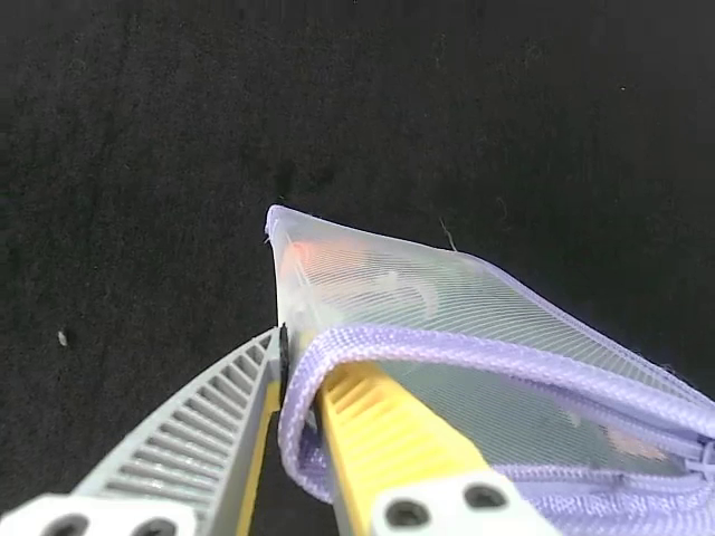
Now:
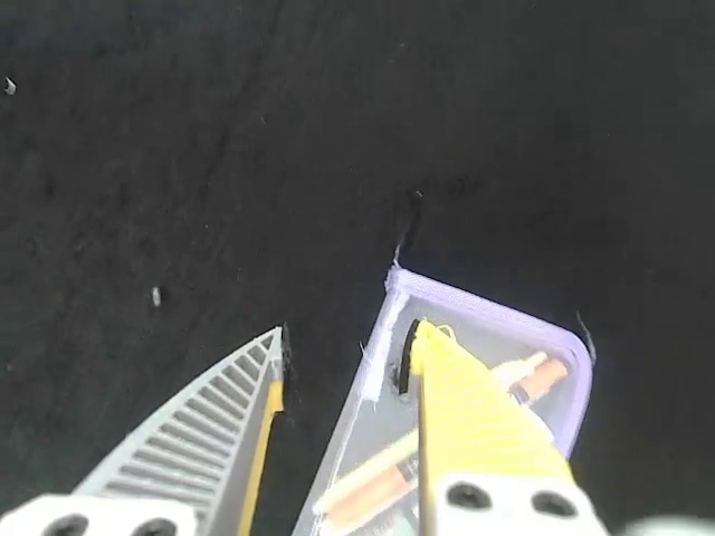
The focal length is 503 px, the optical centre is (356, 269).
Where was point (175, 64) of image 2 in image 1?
[40, 138]
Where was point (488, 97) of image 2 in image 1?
[317, 105]
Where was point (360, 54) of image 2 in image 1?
[198, 94]
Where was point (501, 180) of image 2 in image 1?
[345, 170]
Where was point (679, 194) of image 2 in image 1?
[497, 147]
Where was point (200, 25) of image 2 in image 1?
[55, 101]
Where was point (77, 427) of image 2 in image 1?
[17, 471]
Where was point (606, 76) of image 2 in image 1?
[410, 67]
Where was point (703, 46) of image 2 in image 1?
[485, 23]
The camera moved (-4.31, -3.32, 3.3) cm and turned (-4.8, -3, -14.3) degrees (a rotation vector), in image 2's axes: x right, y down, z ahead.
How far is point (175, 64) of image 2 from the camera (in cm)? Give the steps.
In image 1: (40, 138)
Lens distortion: small
Without the rotation = (40, 138) rotated by (4.8, 3, 14.3) degrees = (113, 25)
Disparity in x = 113 - 175 = -62 px
Pixels from centre = 113 - 356 = -243 px
Depth = (focal length * move right - pixels from centre * move ahead) / disparity = (503 * (-4.31) - (-243) * 3.3) / (-62) = (-2167.93 - (-801.9)) / (-62) = -1366.03 / (-62) = 22.0 cm
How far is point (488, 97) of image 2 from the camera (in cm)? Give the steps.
In image 1: (317, 105)
Lens distortion: small
Without the rotation = (317, 105) rotated by (4.8, 3, 14.3) degrees = (391, 56)
Disparity in x = 391 - 488 = -97 px
Pixels from centre = 391 - 356 = 35 px
Depth = (focal length * move right - pixels from centre * move ahead) / disparity = (503 * (-4.31) - 35 * 3.3) / (-97) = (-2167.93 - 115.5) / (-97) = -2283.43 / (-97) = 23.5 cm
